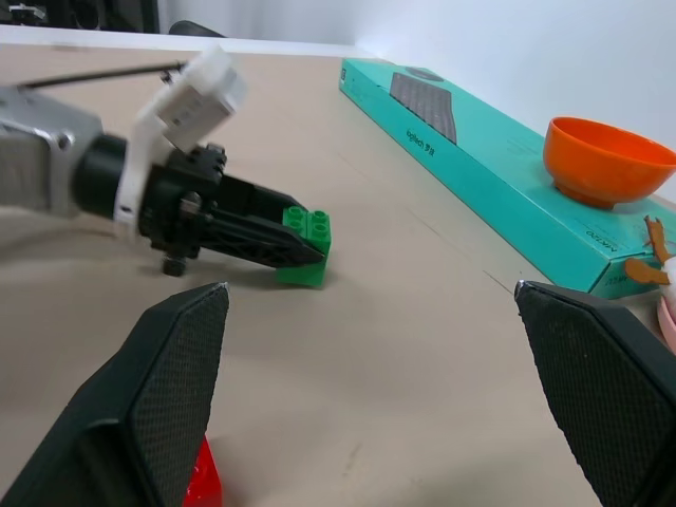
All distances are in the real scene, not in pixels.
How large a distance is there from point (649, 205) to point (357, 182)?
28.6 cm

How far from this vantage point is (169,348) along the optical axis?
6.7cm

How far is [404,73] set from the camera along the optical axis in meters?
0.64

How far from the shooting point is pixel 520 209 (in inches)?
14.57

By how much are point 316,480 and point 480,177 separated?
325mm

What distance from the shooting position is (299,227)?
256 mm

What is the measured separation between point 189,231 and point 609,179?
1.121 feet

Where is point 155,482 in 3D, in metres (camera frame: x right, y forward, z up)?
(-0.027, 0.062, -0.034)

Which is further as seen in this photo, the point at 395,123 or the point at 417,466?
the point at 395,123

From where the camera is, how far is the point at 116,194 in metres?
0.22

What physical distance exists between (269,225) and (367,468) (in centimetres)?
13.3

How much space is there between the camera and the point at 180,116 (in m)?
0.20

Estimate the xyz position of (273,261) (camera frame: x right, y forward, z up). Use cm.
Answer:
(-3.6, 24.8, -0.6)

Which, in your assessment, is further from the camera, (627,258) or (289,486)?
(627,258)

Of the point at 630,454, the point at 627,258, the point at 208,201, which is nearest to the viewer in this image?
the point at 630,454

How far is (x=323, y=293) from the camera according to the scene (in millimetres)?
269

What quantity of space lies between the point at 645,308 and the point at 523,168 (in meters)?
0.17

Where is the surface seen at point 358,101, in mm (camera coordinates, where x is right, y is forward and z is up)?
(35, 597, 213)

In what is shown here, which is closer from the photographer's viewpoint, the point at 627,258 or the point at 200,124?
the point at 200,124

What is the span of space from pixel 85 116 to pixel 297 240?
0.13m

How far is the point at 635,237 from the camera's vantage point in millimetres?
341

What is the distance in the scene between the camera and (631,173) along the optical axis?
1.138 ft

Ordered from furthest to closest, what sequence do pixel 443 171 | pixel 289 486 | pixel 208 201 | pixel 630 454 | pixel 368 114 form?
pixel 368 114, pixel 443 171, pixel 208 201, pixel 289 486, pixel 630 454
